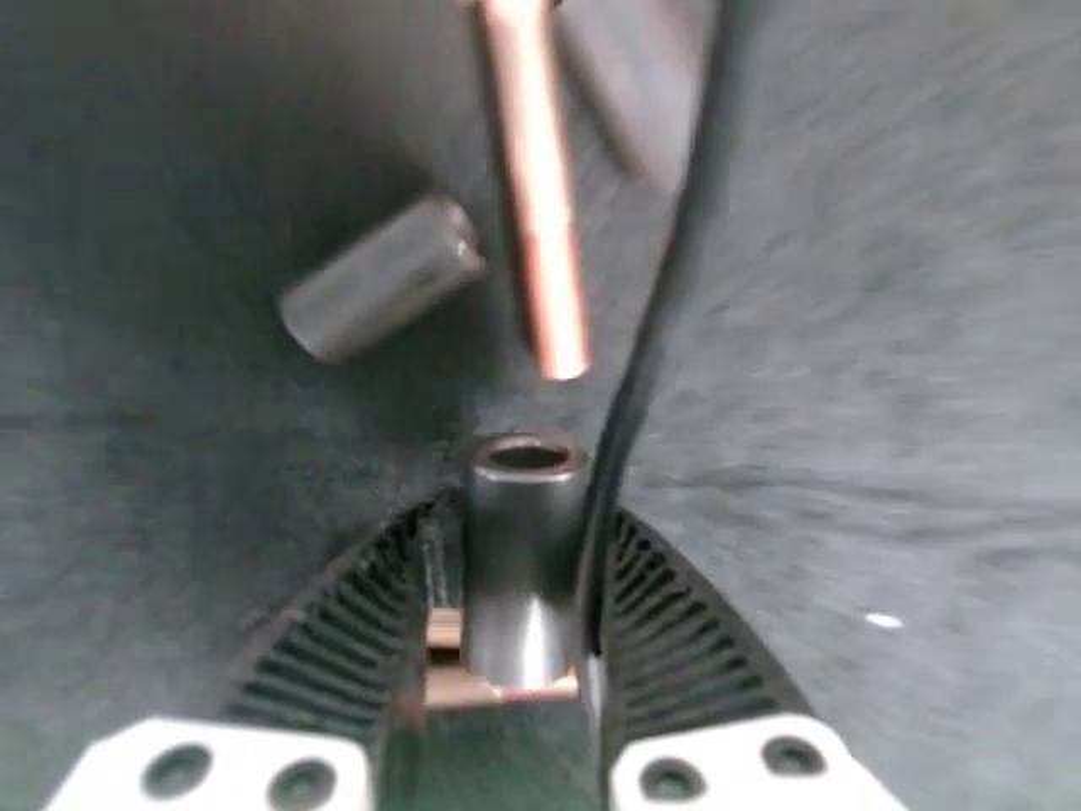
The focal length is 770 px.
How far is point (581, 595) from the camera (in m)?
0.118
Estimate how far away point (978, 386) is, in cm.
15.8
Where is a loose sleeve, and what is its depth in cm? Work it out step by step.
Position in the image: (380, 279)
Opposite edges: (295, 340), (469, 224)
Apparent span = sqrt((469 - 295)^2 + (340 - 224)^2) = 209 px
Actual span ≈ 4.4 cm
Distance = focal length * actual span / apparent span = 770 * 4.4 / 209 = 16.2 cm
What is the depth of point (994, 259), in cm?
15.1
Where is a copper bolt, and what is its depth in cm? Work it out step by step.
Position in the image: (532, 203)
Opposite edges: (507, 191), (570, 185)
Apparent span = sqrt((570 - 507)^2 + (191 - 185)^2) = 63 px
Actual span ≈ 1.3 cm
Distance = focal length * actual span / apparent span = 770 * 1.3 / 63 = 15.9 cm
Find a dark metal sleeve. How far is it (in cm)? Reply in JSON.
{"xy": [521, 576], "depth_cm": 11.4}
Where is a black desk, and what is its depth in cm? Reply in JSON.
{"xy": [879, 424], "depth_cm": 16.2}
